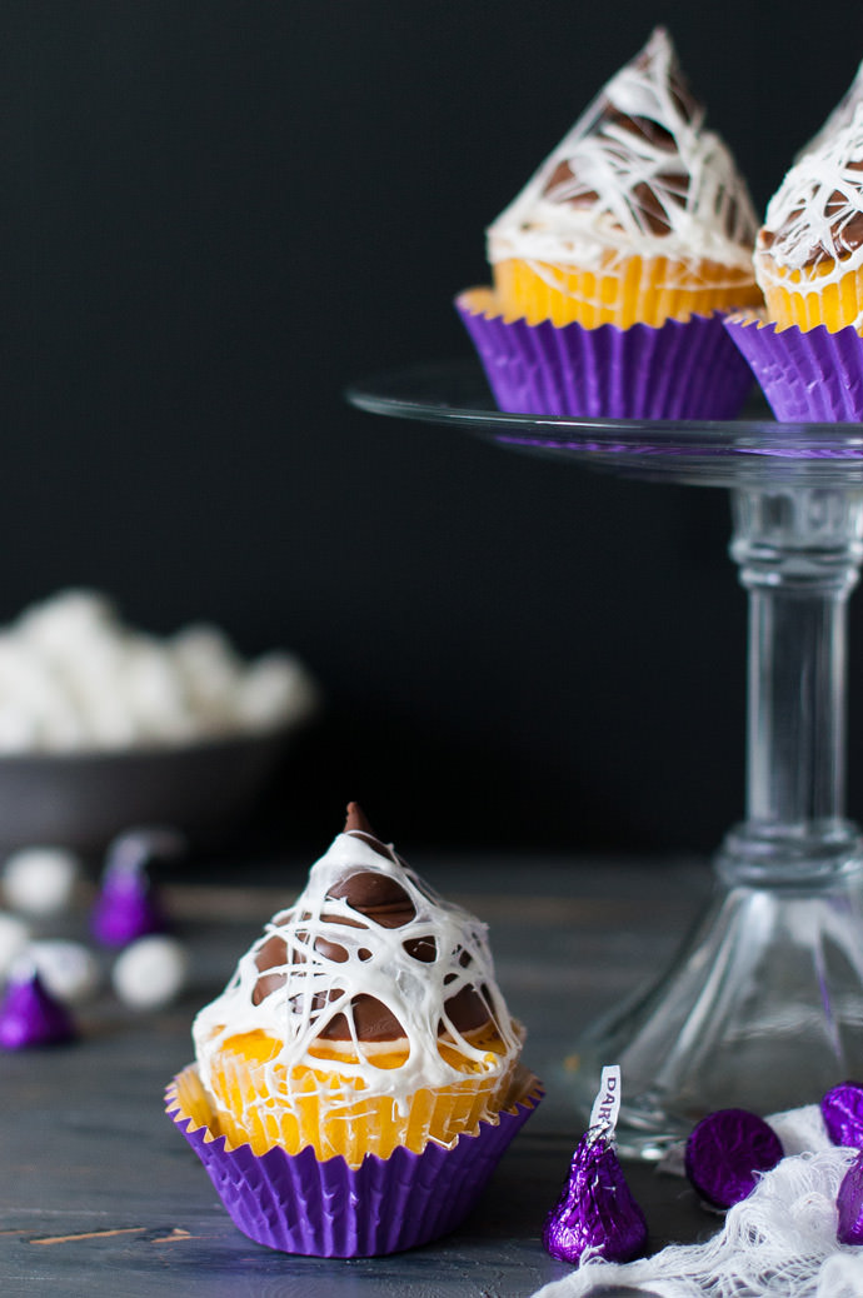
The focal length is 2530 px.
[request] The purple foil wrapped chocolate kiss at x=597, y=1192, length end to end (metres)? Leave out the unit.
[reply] 0.036
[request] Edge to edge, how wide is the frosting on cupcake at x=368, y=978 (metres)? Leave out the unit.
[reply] 0.053
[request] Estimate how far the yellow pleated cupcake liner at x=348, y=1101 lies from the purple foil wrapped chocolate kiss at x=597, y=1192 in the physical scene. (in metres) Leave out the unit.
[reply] 0.053
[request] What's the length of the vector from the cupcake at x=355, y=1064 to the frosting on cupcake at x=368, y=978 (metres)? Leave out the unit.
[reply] 0.017
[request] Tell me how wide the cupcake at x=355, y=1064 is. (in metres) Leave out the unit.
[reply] 0.078
